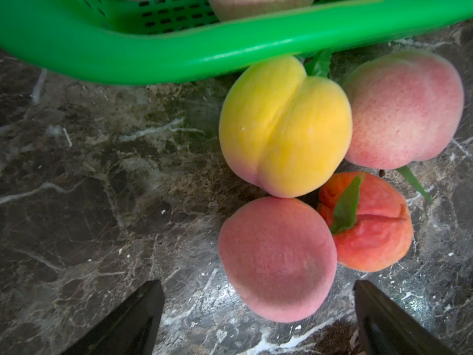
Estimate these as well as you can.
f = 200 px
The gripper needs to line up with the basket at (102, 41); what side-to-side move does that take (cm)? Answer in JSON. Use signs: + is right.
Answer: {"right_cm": -4.7}
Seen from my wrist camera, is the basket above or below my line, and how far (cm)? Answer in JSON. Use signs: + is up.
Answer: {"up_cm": 9.5}
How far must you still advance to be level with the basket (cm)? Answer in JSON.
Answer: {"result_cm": 1.0}
